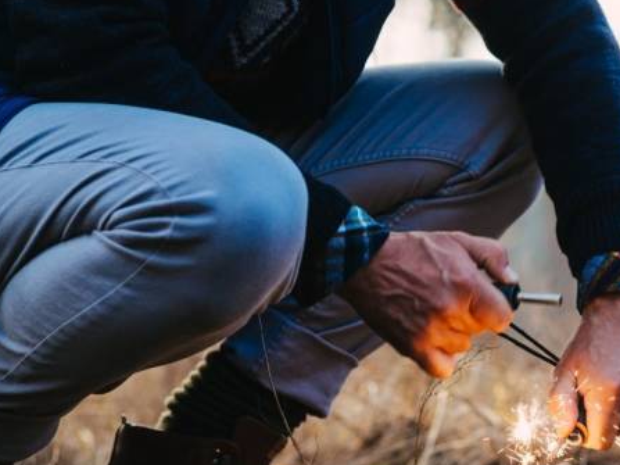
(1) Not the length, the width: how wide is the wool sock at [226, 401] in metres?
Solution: 0.09 meters
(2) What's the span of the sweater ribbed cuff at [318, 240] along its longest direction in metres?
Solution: 0.11 meters
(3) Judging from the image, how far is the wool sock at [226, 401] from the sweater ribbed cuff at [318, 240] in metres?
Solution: 0.27 meters
